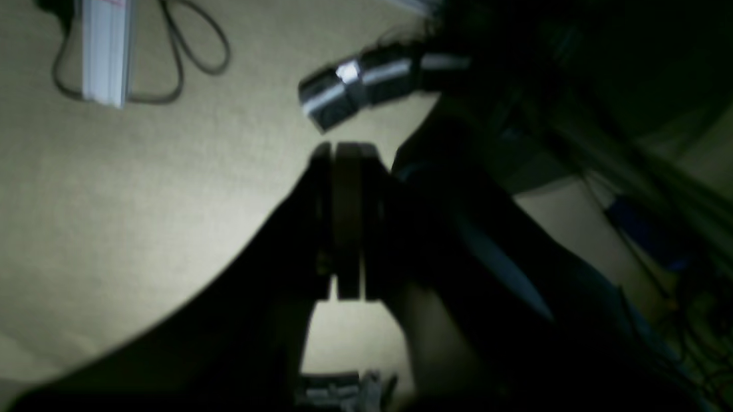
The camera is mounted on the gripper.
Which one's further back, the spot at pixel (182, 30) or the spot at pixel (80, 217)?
the spot at pixel (80, 217)
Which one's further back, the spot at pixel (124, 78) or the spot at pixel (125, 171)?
the spot at pixel (125, 171)
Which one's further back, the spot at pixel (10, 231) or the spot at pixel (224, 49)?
the spot at pixel (10, 231)
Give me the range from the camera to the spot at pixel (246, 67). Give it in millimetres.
about 672 millimetres
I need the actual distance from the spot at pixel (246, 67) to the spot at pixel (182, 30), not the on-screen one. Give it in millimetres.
about 118 millimetres
